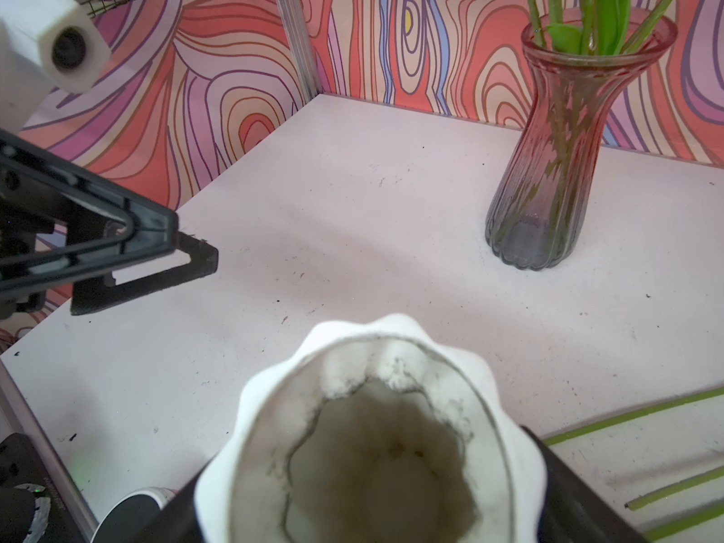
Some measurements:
> If this photo were printed on thin paper and viewed through the back against a light, would the vase at pixel 535,216 appear to the left or right of the stem at pixel 719,472?
right
> If I slice the image with a vertical cut through the gripper, which piece, left or right, would contain the stem at pixel 719,472?
right
> Reading the picture upward from its lower edge, which comes last, the vase at pixel 535,216 or the stem at pixel 719,472?
the vase
> If the image were rotated 180 degrees, which side would the vase at pixel 535,216 be on, right or left?
left
